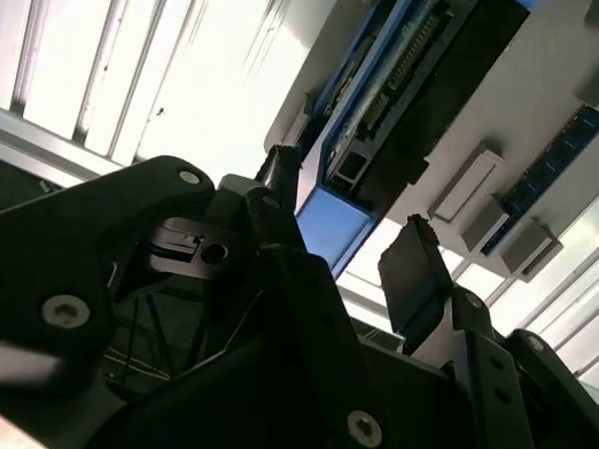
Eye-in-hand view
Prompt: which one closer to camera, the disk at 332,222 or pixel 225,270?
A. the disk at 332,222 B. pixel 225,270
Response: B

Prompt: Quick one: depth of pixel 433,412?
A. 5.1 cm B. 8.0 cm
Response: B

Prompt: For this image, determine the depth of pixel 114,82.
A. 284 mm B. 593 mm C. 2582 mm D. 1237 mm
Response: A

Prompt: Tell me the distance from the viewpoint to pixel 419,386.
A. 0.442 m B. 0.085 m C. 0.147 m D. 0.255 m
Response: B

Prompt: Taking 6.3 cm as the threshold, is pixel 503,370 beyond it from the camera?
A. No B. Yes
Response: B

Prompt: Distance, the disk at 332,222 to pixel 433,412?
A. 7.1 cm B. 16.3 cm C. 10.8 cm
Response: A

